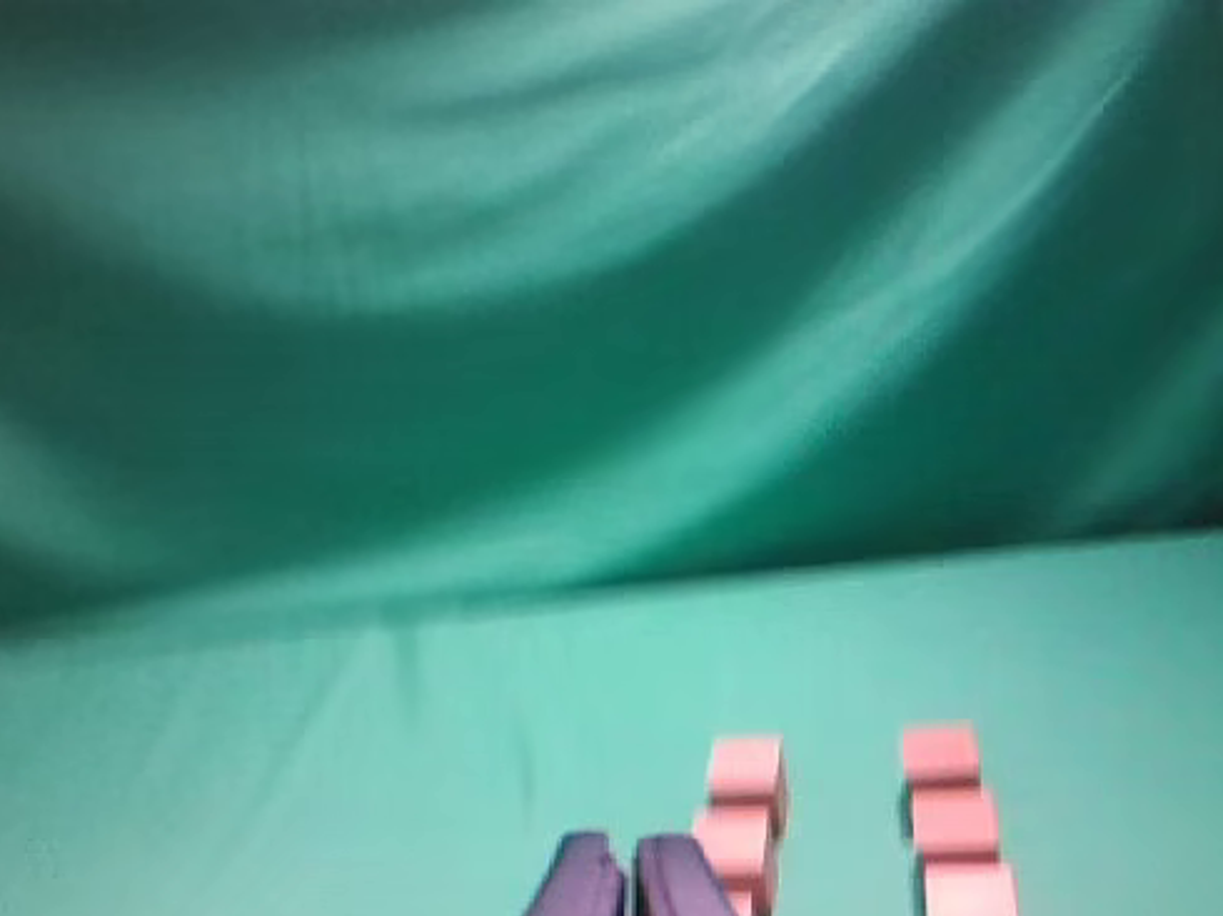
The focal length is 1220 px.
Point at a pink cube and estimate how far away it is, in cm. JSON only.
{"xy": [750, 762], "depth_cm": 52.3}
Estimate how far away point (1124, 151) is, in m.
0.633
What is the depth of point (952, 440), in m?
0.711
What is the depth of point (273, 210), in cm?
70.8
